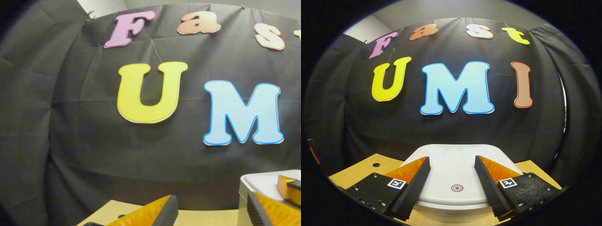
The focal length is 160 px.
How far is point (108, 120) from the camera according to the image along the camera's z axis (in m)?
0.80

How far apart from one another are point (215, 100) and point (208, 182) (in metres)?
0.44

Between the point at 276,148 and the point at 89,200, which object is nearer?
the point at 276,148

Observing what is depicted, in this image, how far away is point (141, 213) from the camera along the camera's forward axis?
0.342 feet

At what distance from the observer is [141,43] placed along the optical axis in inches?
34.52

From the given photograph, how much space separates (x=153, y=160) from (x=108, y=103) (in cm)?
39.9

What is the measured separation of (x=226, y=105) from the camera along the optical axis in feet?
2.15

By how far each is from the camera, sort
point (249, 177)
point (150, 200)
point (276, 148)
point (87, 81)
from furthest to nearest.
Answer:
point (87, 81) → point (150, 200) → point (276, 148) → point (249, 177)

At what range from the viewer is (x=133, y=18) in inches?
38.26

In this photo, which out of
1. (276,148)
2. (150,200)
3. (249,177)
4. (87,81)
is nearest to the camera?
(249,177)

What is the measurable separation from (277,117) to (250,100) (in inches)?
6.97

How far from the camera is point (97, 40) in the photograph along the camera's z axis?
0.99 m

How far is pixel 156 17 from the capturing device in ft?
2.99

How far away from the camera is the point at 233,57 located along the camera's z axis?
27.61 inches

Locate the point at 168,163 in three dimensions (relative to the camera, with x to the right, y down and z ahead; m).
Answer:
(0.074, 0.263, 0.689)

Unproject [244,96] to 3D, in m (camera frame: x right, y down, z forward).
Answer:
(0.446, -0.102, 0.655)

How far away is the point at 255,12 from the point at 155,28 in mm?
725

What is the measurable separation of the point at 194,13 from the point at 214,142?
95.4 cm

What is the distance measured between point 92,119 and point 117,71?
0.32 metres

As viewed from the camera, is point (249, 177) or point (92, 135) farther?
point (92, 135)

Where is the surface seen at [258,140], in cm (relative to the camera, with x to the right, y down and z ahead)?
(48.6, 13.8, 58.1)

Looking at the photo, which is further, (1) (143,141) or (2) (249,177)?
(1) (143,141)

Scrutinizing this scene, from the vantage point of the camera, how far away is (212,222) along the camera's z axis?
471 mm
